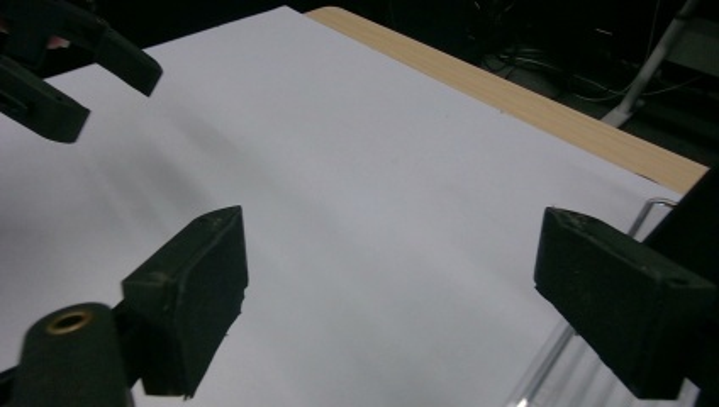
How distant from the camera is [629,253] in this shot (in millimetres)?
69

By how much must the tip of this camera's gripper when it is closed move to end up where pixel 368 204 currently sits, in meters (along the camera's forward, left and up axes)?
(0.195, 0.000, 0.008)

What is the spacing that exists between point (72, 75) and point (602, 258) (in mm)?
566

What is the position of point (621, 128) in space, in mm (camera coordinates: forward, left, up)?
(1439, -1039, 300)

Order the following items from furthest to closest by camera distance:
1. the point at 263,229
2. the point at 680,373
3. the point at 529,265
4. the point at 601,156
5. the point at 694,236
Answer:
the point at 601,156, the point at 263,229, the point at 529,265, the point at 694,236, the point at 680,373

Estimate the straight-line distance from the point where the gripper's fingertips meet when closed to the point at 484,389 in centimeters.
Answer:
15.4

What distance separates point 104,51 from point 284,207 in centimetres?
15.9

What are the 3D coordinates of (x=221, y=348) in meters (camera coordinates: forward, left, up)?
(0.228, 0.085, -0.090)

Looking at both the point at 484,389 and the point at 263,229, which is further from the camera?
the point at 263,229

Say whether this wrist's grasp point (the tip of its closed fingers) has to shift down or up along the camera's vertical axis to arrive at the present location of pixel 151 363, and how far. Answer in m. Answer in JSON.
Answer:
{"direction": "down", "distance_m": 0.019}

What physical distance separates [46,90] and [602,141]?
46.8 cm

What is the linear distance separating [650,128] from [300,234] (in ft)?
5.53

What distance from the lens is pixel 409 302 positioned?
248 millimetres

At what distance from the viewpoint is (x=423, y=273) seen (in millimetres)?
263

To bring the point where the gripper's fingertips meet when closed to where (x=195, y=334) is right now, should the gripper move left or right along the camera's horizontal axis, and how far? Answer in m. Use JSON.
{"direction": "left", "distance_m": 0.039}

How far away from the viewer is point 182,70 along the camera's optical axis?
0.45 metres

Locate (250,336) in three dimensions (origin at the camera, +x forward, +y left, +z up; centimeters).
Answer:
(23.3, 6.8, -8.4)

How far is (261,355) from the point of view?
0.23 m

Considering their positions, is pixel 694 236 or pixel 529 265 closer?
pixel 694 236

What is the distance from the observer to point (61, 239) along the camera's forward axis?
0.28 metres

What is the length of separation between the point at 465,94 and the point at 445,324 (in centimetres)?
31.7

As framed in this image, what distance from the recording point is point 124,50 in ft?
0.78

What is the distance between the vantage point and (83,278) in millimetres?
260

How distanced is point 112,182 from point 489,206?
1.073ft

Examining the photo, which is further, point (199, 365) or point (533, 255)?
point (533, 255)

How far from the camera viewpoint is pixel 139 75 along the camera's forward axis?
0.804 ft

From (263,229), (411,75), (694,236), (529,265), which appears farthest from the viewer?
(411,75)
